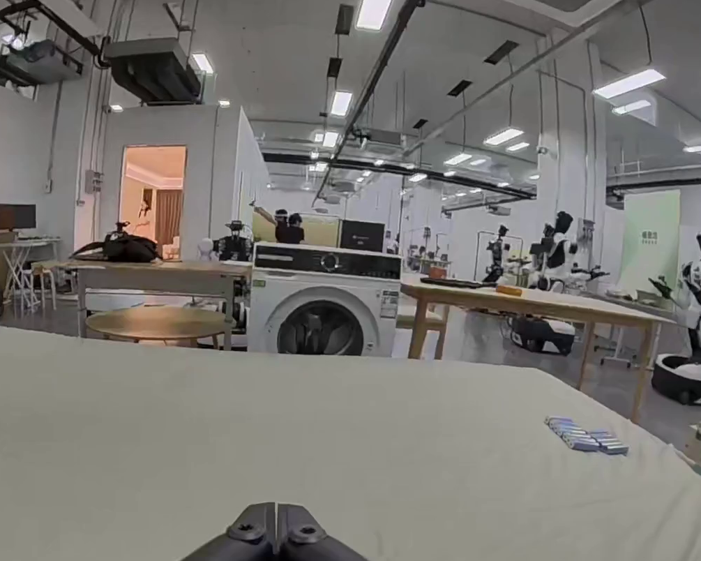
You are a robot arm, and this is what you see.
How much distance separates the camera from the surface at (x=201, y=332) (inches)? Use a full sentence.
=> The distance from the camera to the surface at (x=201, y=332) is 65.6 in.
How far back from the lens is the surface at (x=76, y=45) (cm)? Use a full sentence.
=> From where the picture was taken, the surface at (x=76, y=45) is about 454.0 cm away.
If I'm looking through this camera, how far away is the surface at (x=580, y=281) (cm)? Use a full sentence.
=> From the lens, the surface at (x=580, y=281) is about 403.2 cm away.
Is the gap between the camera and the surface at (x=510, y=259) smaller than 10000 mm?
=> Yep.
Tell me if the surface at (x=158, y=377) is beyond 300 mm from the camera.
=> Yep.
